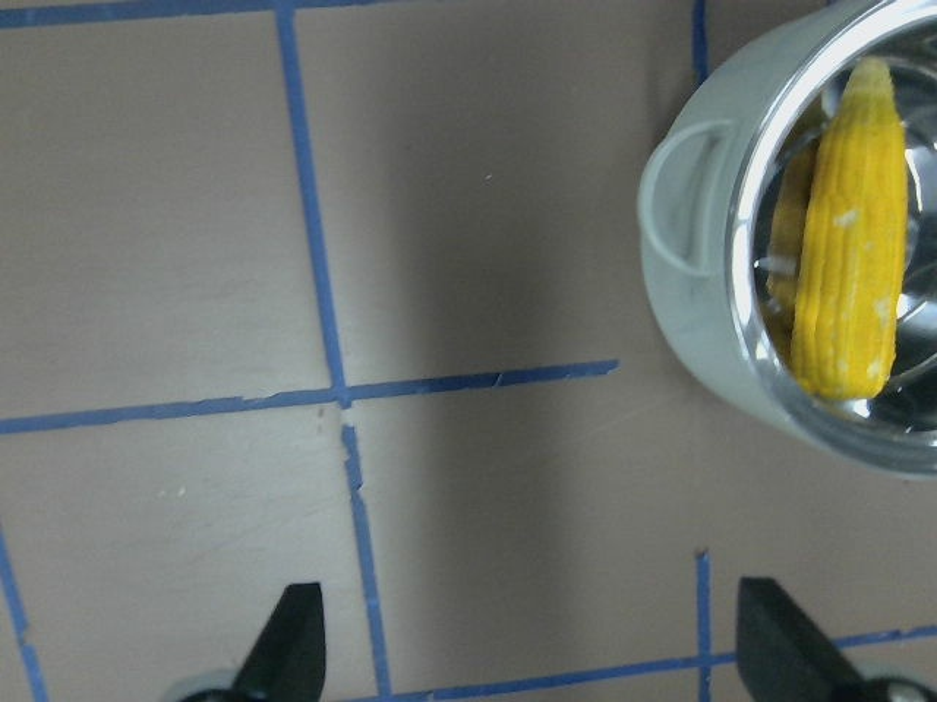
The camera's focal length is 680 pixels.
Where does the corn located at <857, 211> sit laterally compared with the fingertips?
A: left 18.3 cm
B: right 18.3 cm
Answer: B
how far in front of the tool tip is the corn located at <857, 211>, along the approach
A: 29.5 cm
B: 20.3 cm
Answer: B
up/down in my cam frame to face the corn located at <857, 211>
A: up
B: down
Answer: A
